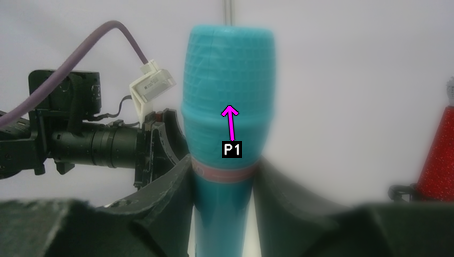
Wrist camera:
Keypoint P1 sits 3.4 inches from the camera.
